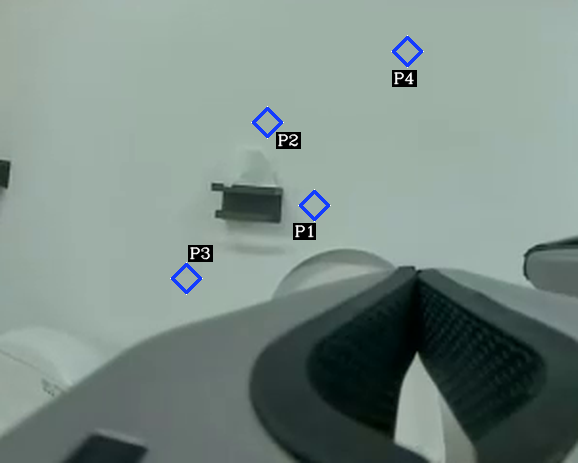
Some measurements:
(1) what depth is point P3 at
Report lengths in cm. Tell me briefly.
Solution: The estimated depth of point P3 from the camera is 99.4 centimeters.
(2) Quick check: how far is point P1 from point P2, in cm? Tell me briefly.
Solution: Measured point to point, point P1 and point P2 are 29.7 centimeters apart.
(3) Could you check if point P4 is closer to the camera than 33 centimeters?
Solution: No.
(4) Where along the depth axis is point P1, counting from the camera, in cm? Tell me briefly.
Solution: From where the picture was taken, point P1 is about 89.0 centimeters away.
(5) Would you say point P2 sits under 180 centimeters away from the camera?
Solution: Yes.
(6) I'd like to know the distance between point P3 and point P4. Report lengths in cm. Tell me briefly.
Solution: The real-world distance between point P3 and point P4 is approximately 103.1 centimeters.
